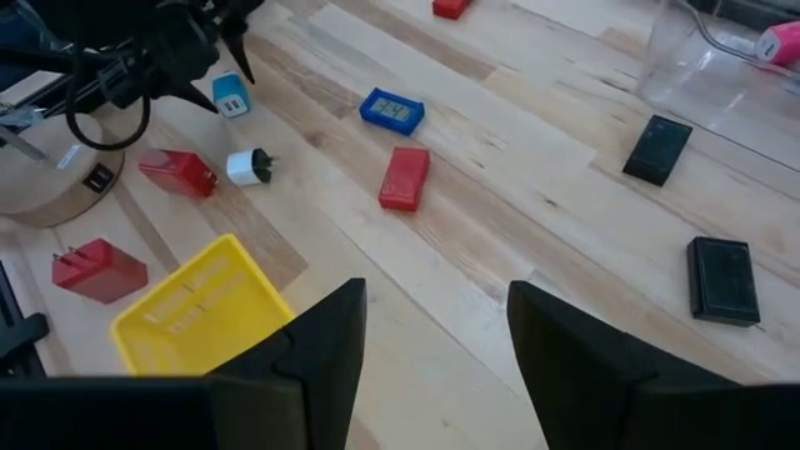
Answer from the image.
If a robot sorting these two by position mixed up its rule and ordered them left-to-right instead of right-to-left, which comes first, the red plug adapter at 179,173 or the red block at 406,173?
the red plug adapter

Suppose someone mistakenly exchanged the positions of the red block at 406,173 and the blue-and-white charger block at 229,91. Would the red block at 406,173 end up on the left or right of the blue-and-white charger block at 229,91 from this camera's view?
left

Turning the photo upside down by flipping it top to bottom, on which side would the red plug adapter appear, right or left?
left

To find the blue-and-white charger block at 229,91 in a copy of this photo flipped top-to-bottom, should you look on the right or left?
left

